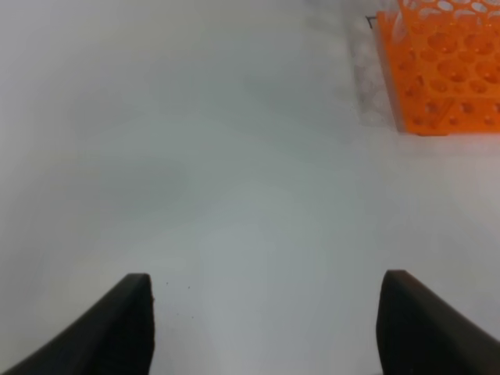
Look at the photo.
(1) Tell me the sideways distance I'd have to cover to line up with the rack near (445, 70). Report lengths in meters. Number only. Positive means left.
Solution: -0.166
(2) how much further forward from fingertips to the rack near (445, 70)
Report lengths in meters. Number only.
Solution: 0.324
